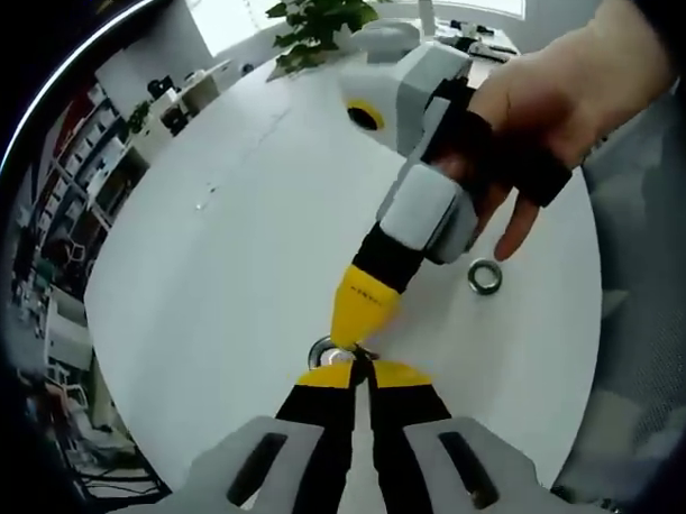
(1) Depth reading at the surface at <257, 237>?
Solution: 28.8 cm
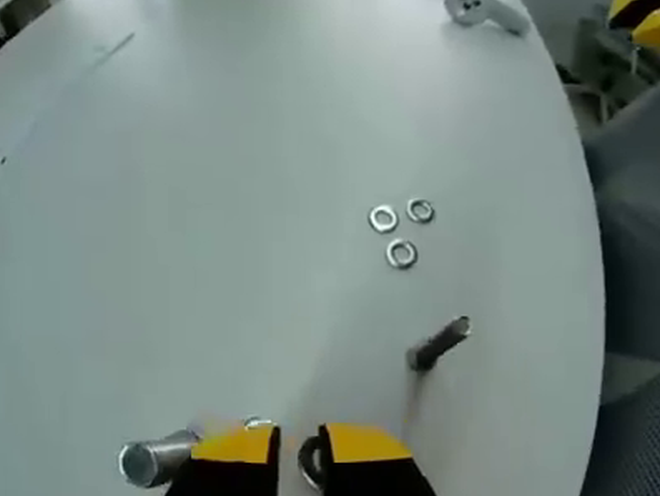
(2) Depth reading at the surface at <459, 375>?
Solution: 18.2 cm
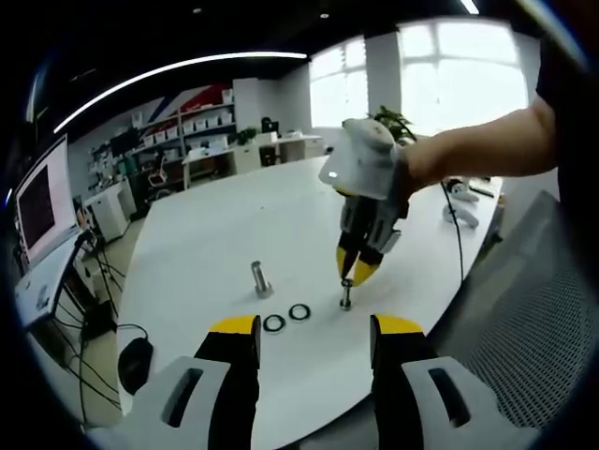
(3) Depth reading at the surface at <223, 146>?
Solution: 285.5 cm
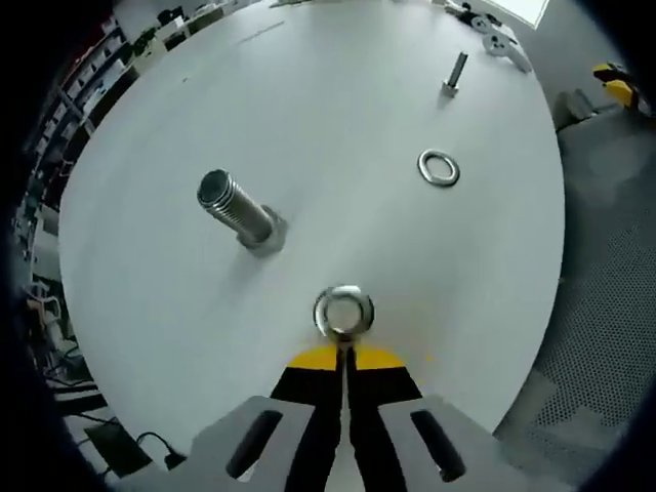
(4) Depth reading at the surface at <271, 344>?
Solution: 12.5 cm
